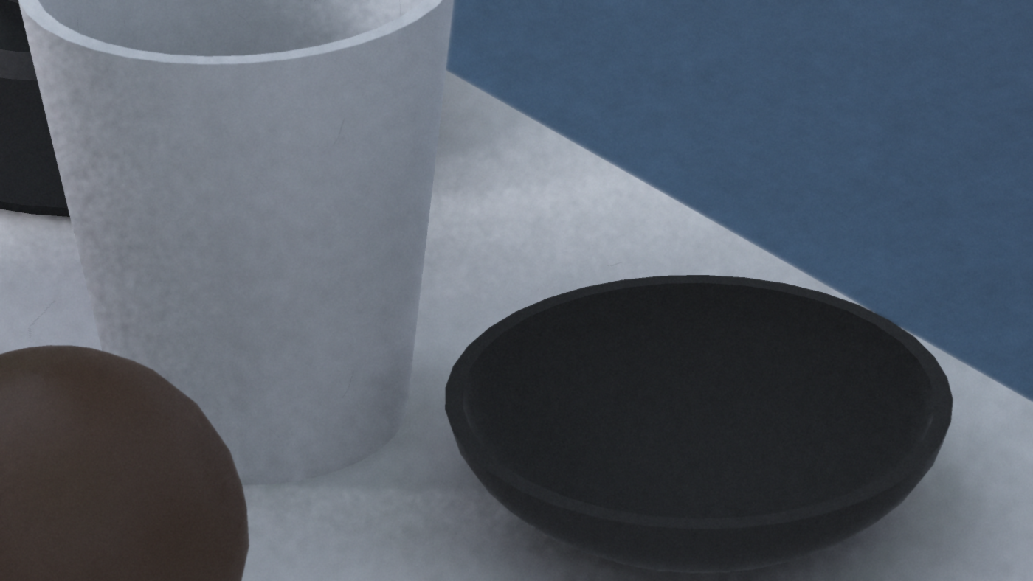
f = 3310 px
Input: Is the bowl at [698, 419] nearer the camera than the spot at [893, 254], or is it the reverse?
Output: bowl at [698, 419]
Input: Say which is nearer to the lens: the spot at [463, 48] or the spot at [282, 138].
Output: spot at [282, 138]
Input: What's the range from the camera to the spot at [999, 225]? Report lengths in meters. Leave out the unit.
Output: 2.158
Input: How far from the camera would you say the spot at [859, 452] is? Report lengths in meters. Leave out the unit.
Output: 0.555
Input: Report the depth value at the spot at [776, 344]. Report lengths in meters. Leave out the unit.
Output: 0.575
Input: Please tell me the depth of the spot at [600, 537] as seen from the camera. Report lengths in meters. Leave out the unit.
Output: 0.513
